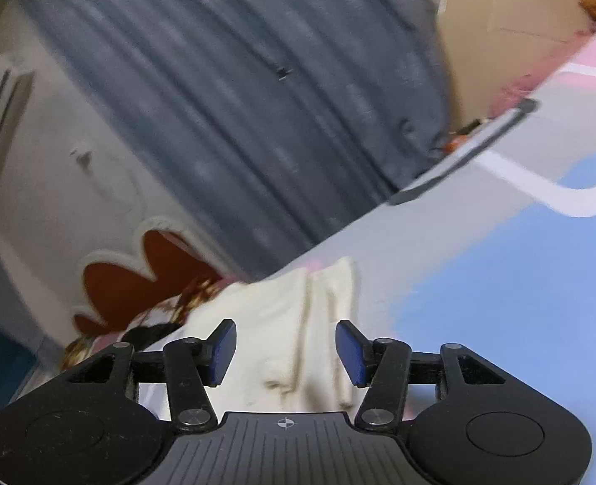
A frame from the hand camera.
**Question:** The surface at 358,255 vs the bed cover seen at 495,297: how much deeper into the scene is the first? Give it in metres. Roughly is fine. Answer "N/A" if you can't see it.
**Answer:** 0.16 m

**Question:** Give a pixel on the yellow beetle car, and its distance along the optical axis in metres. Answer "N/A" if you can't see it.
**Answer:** N/A

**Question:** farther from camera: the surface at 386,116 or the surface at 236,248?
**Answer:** the surface at 236,248

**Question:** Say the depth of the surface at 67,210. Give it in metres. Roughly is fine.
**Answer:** 1.44 m

